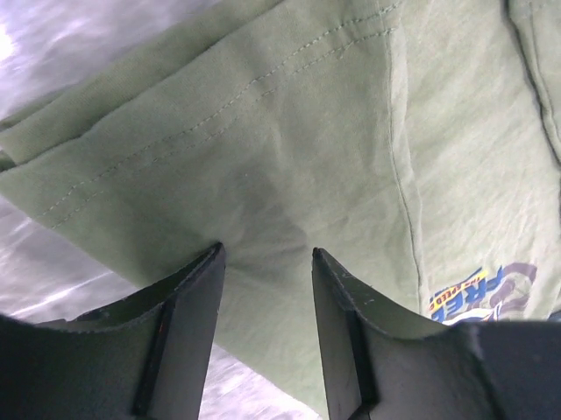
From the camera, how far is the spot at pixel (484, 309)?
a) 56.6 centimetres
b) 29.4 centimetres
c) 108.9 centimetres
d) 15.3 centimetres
b
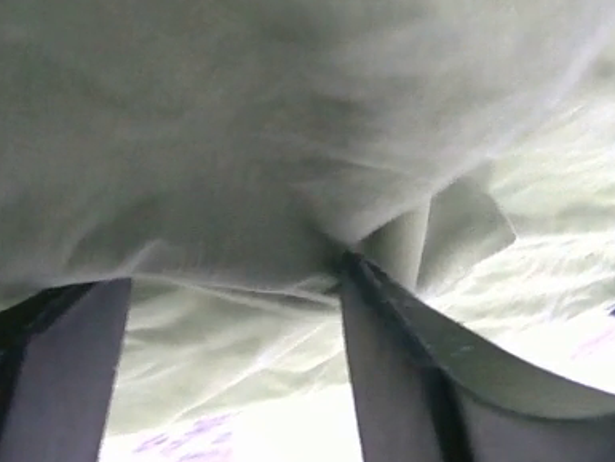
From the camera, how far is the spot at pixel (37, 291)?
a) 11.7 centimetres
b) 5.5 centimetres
a
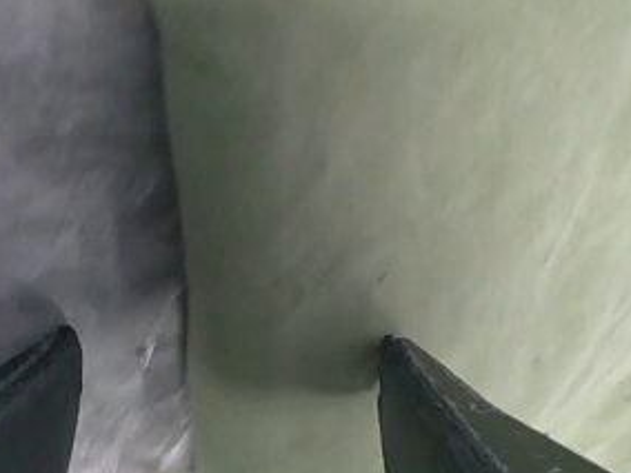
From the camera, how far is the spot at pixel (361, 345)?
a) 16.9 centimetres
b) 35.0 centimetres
a
